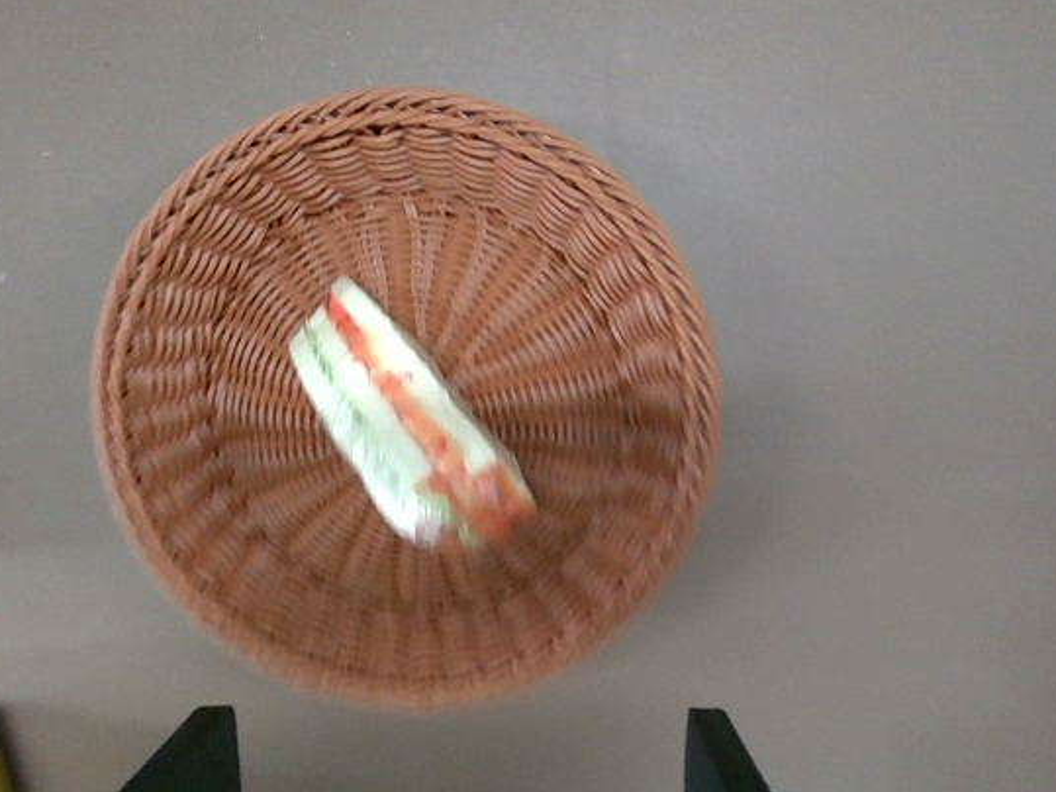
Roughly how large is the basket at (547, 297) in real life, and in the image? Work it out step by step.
Physical span ≈ 29.0 cm
Edge pixels: (184, 174), (626, 616)
Apparent span = √((626 - 184)² + (616 - 174)²) = 625 px
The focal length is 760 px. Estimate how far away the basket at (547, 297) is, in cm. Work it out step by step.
Depth = focal length × physical span / apparent span = 760 × 29.0 / 625 = 35.3 cm
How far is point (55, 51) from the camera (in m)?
0.370
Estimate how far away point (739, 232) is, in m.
0.387
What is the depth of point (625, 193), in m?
0.337
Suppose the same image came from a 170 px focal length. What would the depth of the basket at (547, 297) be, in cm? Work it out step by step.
Depth = focal length × physical span / apparent span = 170 × 29.0 / 625 = 7.9 cm
